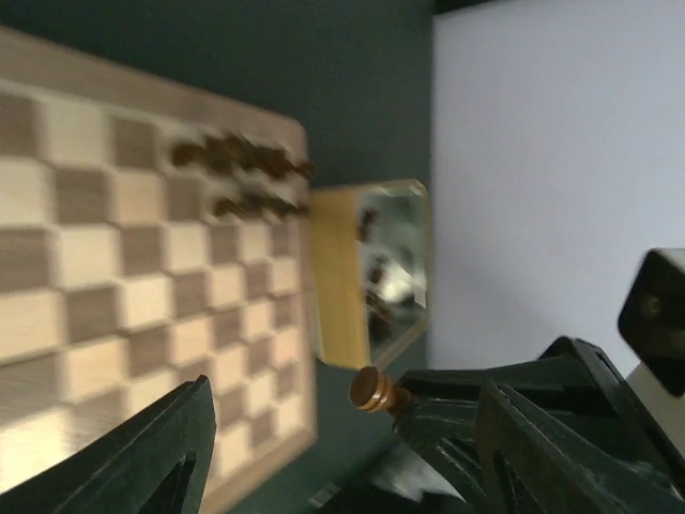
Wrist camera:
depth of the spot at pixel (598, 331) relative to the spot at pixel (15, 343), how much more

466 millimetres.

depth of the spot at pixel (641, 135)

619 millimetres.

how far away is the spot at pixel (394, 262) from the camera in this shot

564 millimetres.

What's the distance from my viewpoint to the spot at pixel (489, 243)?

730 millimetres.

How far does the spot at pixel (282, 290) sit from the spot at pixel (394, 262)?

254 millimetres.

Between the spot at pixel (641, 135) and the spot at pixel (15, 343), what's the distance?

767 millimetres.

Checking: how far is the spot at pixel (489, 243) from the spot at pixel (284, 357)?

502 millimetres.

